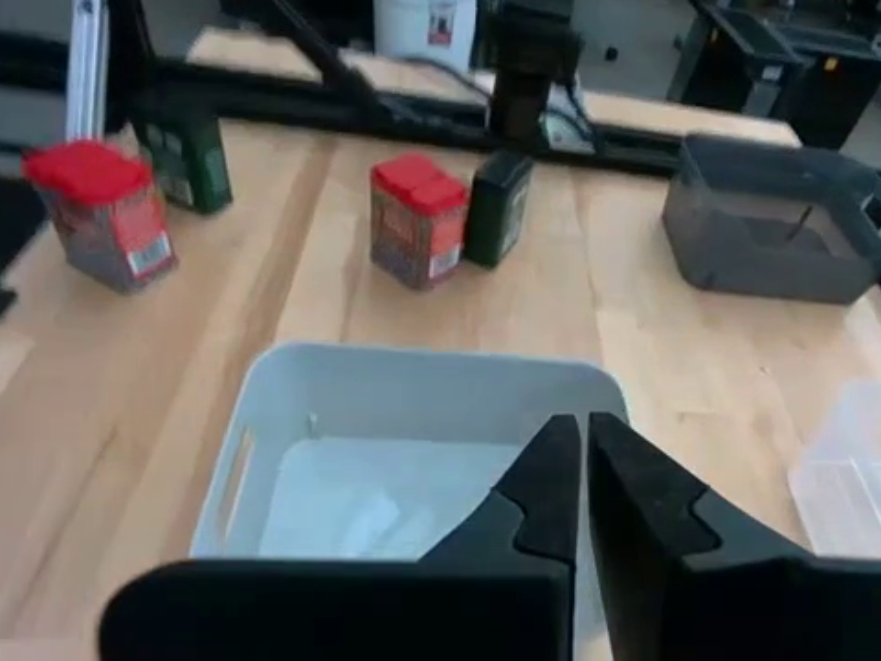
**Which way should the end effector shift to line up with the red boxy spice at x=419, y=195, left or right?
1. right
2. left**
2

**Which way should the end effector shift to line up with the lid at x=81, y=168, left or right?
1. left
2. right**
1

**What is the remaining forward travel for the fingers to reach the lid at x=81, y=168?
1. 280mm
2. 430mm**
1

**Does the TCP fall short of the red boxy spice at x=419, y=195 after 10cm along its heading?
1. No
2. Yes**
2

